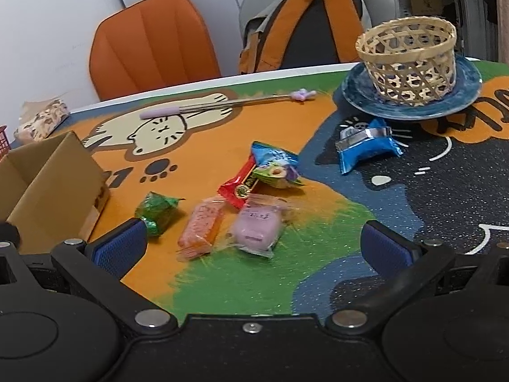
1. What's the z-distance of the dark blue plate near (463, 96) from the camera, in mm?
284 mm
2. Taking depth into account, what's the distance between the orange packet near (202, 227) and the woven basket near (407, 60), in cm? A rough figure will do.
24 cm
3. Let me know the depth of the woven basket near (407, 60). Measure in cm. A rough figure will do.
28 cm
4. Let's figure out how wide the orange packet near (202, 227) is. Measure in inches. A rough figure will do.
1 in
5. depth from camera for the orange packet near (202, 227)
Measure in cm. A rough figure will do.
28 cm
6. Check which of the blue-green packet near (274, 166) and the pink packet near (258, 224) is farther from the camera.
the blue-green packet
